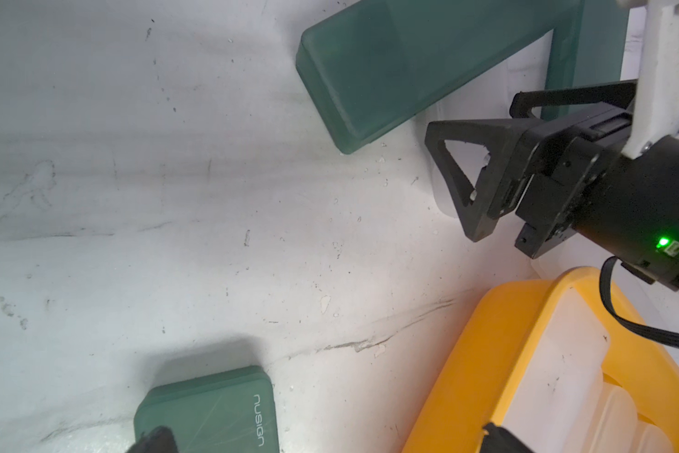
1. Do you know how far the fingertips are from the yellow storage box located at (449,379)? A rough figure will do.
I'd put it at 0.16 m.
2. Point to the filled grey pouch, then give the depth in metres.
The camera can't see the filled grey pouch from here.
